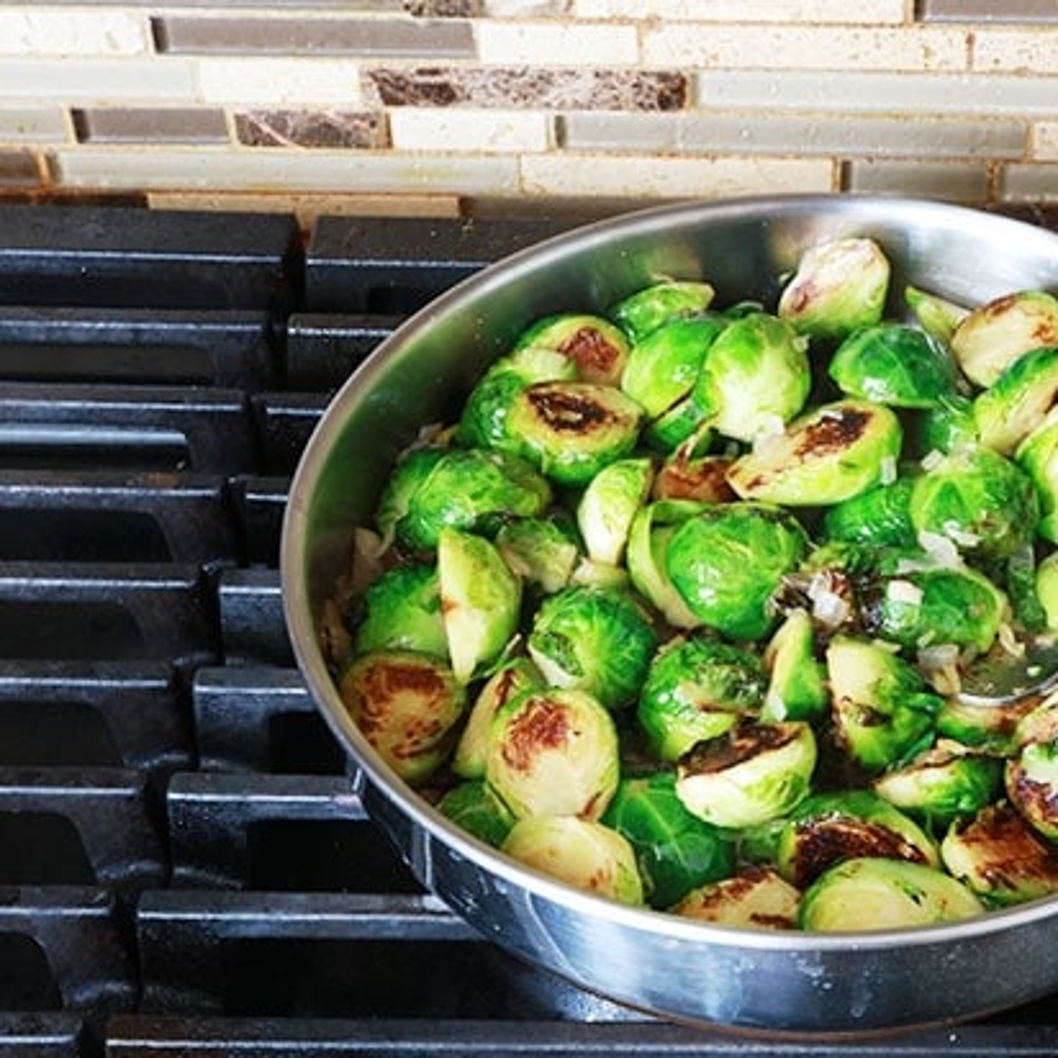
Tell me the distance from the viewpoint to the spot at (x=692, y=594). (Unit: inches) ~32.7 inches.
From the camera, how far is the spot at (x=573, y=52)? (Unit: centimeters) ~95.9 centimeters.
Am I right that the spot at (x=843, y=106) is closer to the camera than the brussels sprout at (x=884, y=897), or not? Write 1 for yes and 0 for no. 0
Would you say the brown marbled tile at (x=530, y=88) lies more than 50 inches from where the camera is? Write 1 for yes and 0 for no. 0
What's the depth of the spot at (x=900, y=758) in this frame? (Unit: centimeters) ~81.2 centimeters.
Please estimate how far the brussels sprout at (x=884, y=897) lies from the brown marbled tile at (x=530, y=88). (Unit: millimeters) ~345 millimeters.
